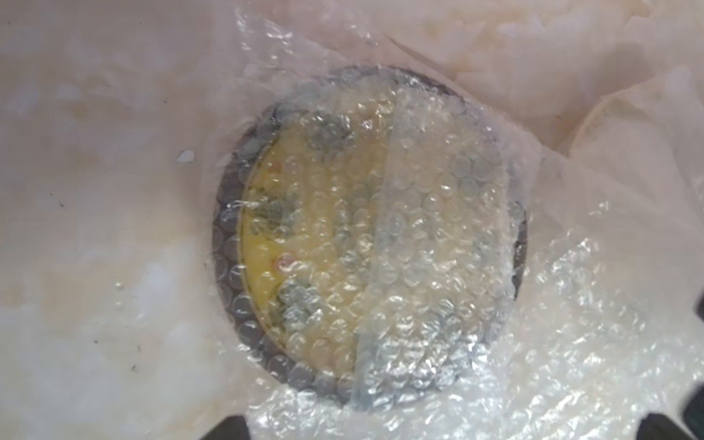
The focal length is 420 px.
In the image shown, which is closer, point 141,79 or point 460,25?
point 141,79

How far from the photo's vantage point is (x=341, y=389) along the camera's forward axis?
21.1 cm

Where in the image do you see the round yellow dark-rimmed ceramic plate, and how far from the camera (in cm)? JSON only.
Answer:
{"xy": [303, 220], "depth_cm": 21.0}

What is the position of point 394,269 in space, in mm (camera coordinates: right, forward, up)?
(23, 217, -24)

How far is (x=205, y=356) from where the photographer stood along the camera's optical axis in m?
0.201

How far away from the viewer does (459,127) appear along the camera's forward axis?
8.95 inches

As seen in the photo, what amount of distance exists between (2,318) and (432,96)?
0.200 meters

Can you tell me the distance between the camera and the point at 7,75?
192mm

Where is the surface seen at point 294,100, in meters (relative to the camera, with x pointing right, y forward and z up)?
(-0.025, 0.211, 0.054)

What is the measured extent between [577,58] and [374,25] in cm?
13.7

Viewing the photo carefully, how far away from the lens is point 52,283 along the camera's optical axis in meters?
0.192

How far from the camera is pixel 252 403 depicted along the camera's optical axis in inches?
8.02

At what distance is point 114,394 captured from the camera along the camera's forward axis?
19.5 cm

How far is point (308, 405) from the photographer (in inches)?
8.18

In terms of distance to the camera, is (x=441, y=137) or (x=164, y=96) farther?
(x=441, y=137)

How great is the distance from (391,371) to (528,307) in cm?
8.6

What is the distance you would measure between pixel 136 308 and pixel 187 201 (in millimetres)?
45
